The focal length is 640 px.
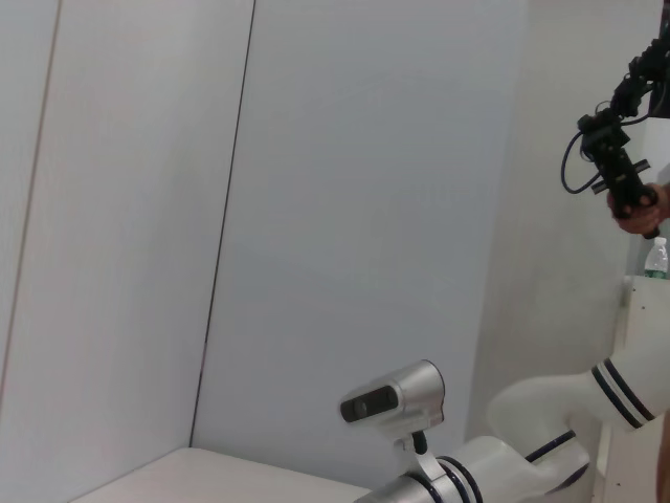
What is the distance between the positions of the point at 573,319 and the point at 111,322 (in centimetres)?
139.8

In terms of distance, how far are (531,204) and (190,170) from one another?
1219 mm

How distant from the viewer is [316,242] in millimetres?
907

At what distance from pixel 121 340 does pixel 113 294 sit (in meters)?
0.059

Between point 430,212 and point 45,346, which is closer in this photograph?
point 45,346

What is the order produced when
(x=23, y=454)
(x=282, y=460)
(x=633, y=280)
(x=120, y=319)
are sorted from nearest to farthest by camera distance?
(x=23, y=454)
(x=120, y=319)
(x=282, y=460)
(x=633, y=280)

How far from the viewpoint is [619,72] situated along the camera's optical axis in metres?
1.767

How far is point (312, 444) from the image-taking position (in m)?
0.894

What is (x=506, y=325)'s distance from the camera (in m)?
1.771

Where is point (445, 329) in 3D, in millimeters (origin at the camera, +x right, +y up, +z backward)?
(163, -104, -888)

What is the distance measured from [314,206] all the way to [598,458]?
132.2cm

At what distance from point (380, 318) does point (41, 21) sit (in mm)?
553

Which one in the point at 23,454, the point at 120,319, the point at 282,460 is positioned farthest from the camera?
the point at 282,460

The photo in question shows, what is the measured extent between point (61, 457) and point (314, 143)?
0.515 meters

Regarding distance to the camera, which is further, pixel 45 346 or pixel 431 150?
pixel 431 150

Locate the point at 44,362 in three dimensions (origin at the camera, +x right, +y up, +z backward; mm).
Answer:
(-266, -100, -603)

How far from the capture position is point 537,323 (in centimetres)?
176.4

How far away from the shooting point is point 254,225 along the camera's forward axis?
91.6cm

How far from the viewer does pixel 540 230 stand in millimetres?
1774

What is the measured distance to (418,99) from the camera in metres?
0.903

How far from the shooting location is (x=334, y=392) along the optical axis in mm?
895

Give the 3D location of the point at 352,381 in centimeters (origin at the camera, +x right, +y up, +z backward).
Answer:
(3.4, -17.8, -89.4)

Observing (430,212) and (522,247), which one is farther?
(522,247)
